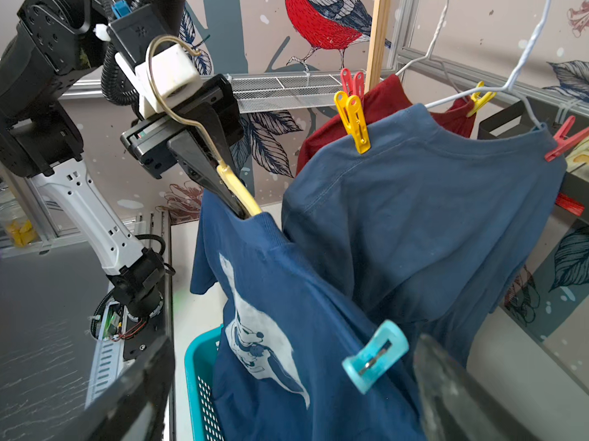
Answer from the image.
After a left-right mirror of this image, would the part of the dark red t-shirt seen at <383, 101> sit in the right or left half?
[A] left [B] right
=> A
Would the right arm have the shorter reach to the red clothespin seen at <564, 142>, if arms stood at the photo's left and right edges?
[A] no [B] yes
=> B
